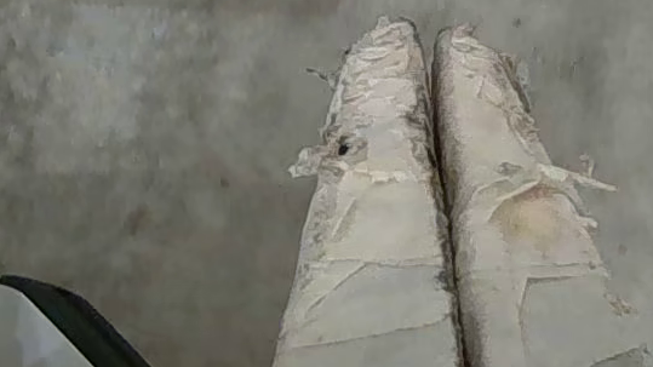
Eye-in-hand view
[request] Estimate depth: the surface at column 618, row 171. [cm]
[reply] 66.1 cm
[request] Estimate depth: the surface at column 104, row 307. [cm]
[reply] 68.8 cm
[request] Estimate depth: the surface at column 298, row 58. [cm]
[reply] 70.7 cm
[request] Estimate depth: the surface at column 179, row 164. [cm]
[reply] 70.1 cm
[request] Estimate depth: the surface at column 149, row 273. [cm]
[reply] 68.8 cm
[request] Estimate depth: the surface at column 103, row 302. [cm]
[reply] 68.9 cm
